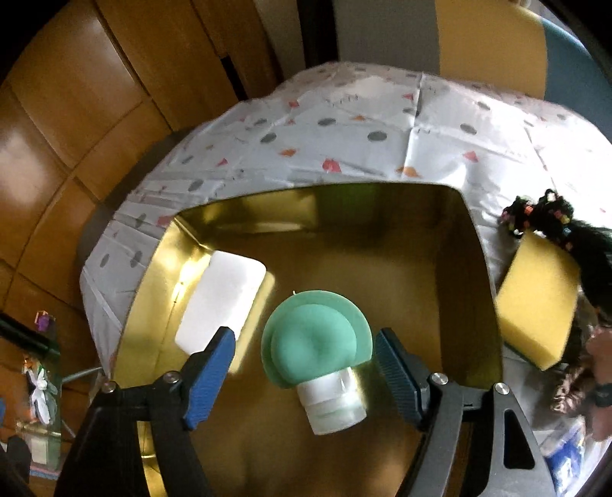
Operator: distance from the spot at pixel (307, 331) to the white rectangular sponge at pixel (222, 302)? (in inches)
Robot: About 3.3 inches apart.
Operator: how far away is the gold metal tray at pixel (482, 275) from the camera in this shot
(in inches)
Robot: Roughly 4.4 inches from the viewpoint.
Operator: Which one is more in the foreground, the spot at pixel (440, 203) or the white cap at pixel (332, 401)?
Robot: Pretty sure it's the white cap at pixel (332, 401).
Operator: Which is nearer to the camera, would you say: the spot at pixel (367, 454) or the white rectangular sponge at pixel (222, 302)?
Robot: The nearer one is the spot at pixel (367, 454).
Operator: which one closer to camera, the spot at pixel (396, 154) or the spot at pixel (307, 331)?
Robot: I'd say the spot at pixel (307, 331).
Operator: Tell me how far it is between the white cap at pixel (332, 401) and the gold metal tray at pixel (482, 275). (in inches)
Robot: roughly 4.5 inches
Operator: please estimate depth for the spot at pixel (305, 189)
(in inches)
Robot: Its depth is about 7.3 inches.
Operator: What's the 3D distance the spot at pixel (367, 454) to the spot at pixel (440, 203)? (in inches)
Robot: approx 7.6 inches
